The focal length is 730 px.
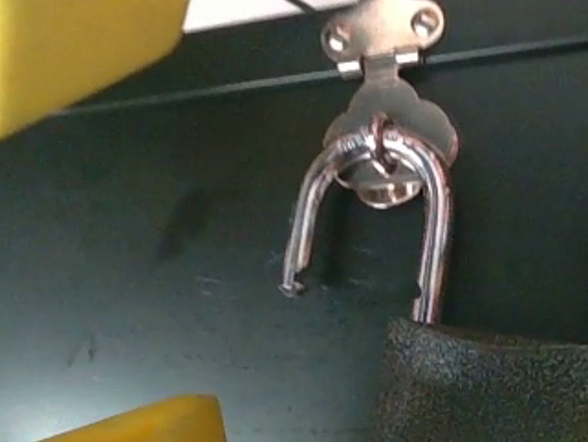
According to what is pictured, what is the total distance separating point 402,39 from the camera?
127 millimetres

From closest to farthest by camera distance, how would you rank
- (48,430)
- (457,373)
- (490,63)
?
1. (457,373)
2. (490,63)
3. (48,430)

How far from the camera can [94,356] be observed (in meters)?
0.145

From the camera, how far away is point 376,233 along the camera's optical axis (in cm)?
12.6

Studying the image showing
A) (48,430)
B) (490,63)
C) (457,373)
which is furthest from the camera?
(48,430)

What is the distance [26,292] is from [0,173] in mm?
27

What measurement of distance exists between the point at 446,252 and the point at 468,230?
0.010m

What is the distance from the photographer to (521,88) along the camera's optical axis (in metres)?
0.118

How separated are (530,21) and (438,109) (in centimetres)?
2.3

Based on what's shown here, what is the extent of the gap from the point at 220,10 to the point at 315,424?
28.8 centimetres

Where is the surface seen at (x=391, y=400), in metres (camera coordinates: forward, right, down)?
(0.104, 0.014, 0.025)

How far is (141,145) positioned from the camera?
14.9 centimetres

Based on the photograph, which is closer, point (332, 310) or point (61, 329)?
point (332, 310)

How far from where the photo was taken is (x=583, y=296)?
108 millimetres

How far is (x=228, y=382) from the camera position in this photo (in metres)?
0.132

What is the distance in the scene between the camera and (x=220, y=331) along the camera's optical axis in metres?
0.135

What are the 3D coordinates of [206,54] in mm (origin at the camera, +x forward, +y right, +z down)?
(148, -17, -34)

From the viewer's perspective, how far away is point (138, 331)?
5.59 inches

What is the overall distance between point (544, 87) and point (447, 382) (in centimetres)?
5.2

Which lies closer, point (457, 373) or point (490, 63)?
point (457, 373)

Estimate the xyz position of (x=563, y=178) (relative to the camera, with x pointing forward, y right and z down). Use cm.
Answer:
(11.3, 4.4, -0.7)

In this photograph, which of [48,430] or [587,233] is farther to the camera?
[48,430]

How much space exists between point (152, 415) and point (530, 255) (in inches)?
2.40
